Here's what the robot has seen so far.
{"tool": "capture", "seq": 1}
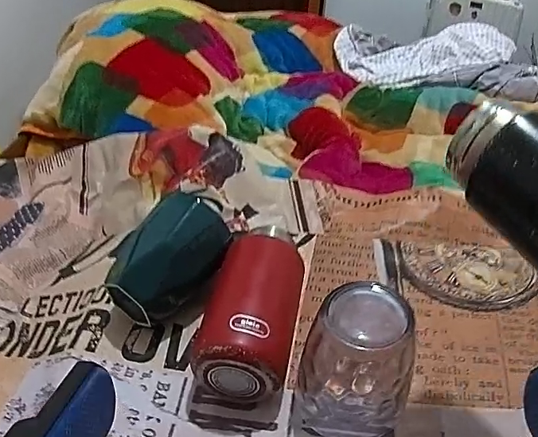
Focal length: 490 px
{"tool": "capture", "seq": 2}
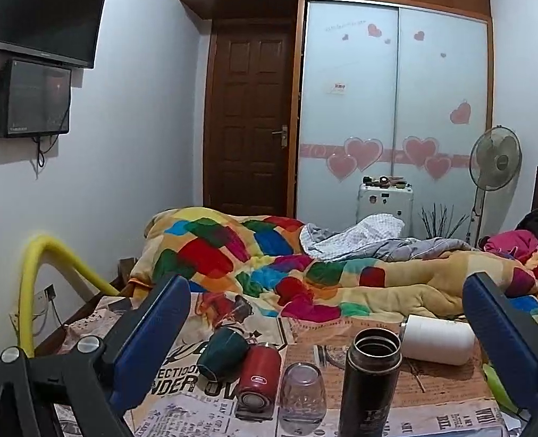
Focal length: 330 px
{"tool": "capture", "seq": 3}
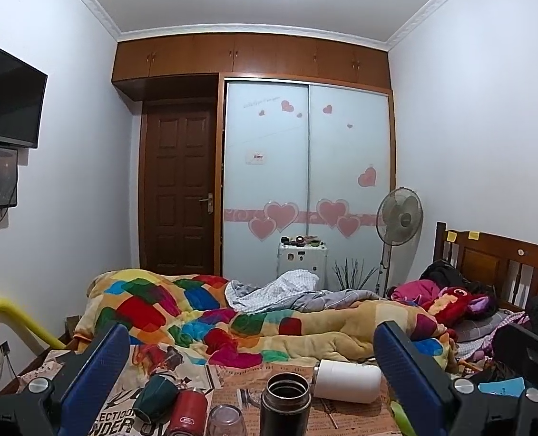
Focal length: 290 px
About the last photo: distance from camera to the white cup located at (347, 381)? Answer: The range from the camera to the white cup located at (347, 381) is 19.2 in.
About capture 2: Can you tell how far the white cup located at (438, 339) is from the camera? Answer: The white cup located at (438, 339) has a depth from the camera of 19.2 in.
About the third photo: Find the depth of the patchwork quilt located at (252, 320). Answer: Relative to the camera, the patchwork quilt located at (252, 320) sits at a depth of 41.2 in.
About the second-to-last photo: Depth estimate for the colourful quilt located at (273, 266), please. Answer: The depth of the colourful quilt located at (273, 266) is 45.0 in.
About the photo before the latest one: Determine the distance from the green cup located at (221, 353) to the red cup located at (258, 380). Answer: Measured in 3D, the distance from the green cup located at (221, 353) to the red cup located at (258, 380) is 3.5 in.
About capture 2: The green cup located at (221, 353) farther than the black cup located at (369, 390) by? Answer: The depth of the green cup located at (221, 353) minus the depth of the black cup located at (369, 390) comes out to 8.2 in.
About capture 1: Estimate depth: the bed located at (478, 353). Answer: Relative to the camera, the bed located at (478, 353) sits at a depth of 12.8 in.
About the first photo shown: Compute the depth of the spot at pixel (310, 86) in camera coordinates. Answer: The camera is separated from the spot at pixel (310, 86) by 35.1 in.
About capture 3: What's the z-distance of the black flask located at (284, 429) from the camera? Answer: The scene depth at the black flask located at (284, 429) is 11.1 in.
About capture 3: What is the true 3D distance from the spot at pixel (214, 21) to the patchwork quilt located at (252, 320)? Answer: A string stretched from the spot at pixel (214, 21) to the patchwork quilt located at (252, 320) would measure 94.2 in.
